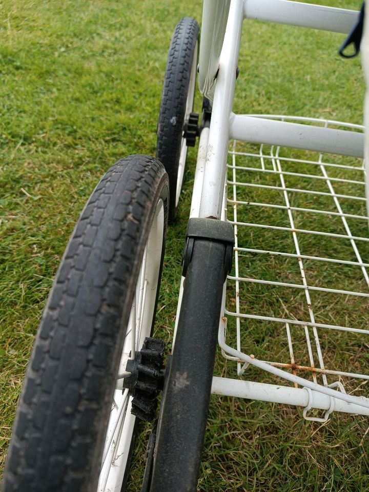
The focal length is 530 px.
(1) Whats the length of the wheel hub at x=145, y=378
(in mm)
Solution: 69 mm
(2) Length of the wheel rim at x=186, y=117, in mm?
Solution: 252 mm
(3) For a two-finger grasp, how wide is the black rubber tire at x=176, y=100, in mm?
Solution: 29 mm
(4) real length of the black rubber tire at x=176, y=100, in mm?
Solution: 254 mm
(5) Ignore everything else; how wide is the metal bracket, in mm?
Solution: 32 mm
